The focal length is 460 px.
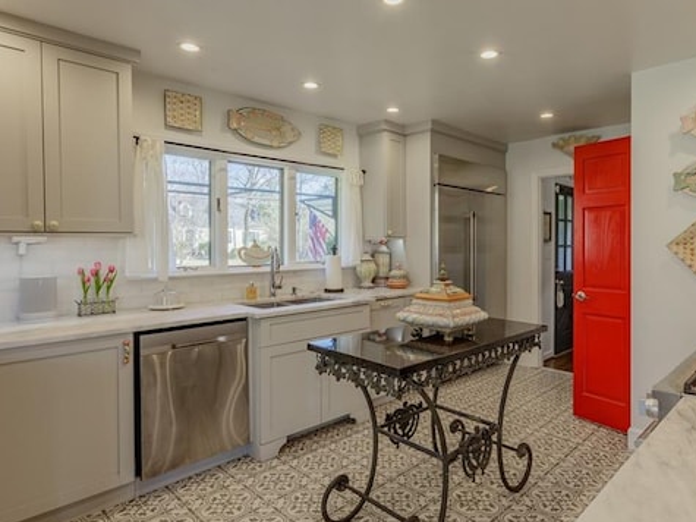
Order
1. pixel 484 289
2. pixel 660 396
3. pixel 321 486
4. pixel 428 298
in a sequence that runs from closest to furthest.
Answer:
pixel 660 396 → pixel 428 298 → pixel 321 486 → pixel 484 289

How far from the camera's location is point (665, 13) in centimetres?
219

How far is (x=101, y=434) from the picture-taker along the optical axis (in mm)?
2499

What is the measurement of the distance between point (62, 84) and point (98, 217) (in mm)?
740

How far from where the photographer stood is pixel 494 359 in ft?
6.98

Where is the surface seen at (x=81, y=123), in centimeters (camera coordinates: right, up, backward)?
(-148, 77, -270)

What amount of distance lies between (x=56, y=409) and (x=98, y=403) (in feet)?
0.60

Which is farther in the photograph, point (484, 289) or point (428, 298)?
point (484, 289)

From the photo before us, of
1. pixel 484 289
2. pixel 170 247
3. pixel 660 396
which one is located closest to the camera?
pixel 660 396

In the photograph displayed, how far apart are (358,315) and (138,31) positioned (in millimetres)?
2339

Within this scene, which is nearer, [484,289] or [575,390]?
[575,390]

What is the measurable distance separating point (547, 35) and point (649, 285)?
176cm

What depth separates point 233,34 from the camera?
2.60 m

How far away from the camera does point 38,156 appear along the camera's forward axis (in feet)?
8.45

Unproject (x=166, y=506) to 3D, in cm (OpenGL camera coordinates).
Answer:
(-95, -130, -255)

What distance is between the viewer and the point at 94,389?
2.46m

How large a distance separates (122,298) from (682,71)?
3.92 meters

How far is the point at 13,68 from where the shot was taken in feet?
8.18

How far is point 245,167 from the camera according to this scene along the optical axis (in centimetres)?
383

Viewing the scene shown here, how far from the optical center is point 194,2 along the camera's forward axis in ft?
7.44

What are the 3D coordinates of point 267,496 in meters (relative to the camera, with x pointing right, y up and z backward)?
(-0.43, -1.29, -2.59)

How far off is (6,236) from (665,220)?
157 inches
